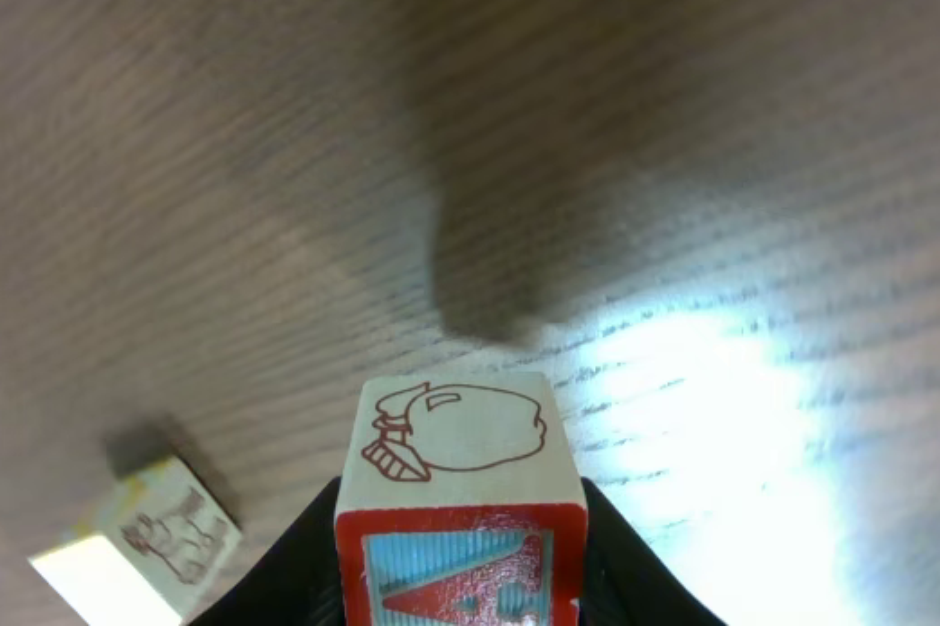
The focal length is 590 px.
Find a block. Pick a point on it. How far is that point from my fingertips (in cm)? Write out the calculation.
Where the fingertips would meet: at (450, 509), depth ≈ 9.5 cm
Block: at (462, 516), depth ≈ 6.9 cm
Forward = object depth − fingertip depth = 6.9 − 9.5 = -2.6 cm
Right of the fingertips ≈ 0.2 cm
Down from the fingertips ≈ -0.8 cm
Straight-line distance = √(forward² + right² + down²) = √((-2.6)² + 0.2² + (-0.8)²) = 2.7 cm
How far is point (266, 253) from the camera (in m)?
0.128
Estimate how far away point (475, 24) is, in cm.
10.0
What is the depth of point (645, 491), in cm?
13.3
